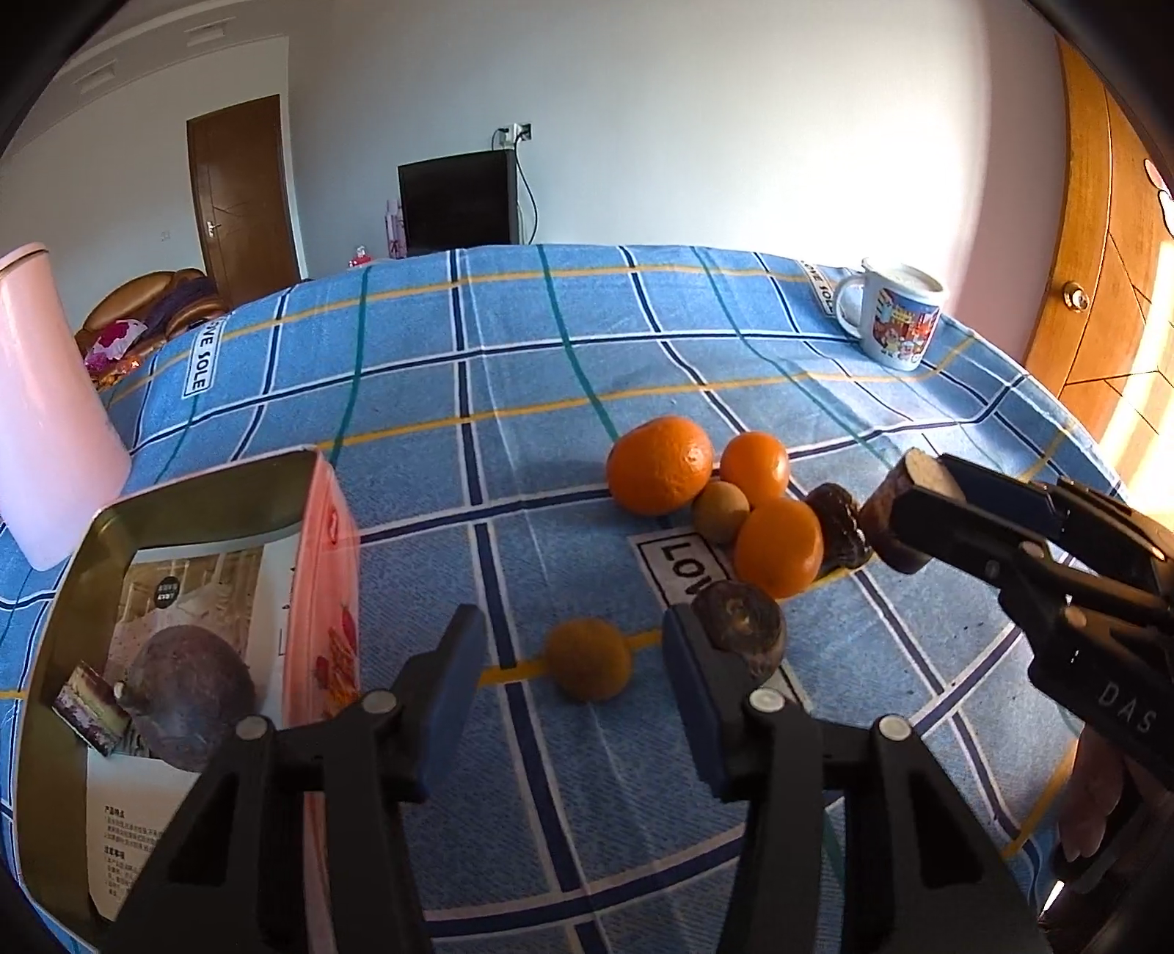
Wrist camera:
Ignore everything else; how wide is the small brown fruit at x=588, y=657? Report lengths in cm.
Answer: 2.6 cm
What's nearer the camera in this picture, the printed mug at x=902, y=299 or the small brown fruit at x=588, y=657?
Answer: the small brown fruit
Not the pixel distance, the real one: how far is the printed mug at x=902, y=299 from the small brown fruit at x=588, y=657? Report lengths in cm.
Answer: 41.8 cm
